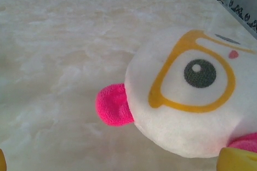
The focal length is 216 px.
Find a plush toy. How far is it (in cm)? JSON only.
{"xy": [193, 97], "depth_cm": 13.7}
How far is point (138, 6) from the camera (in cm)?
36.0
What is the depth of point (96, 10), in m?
0.348
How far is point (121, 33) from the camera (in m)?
0.305
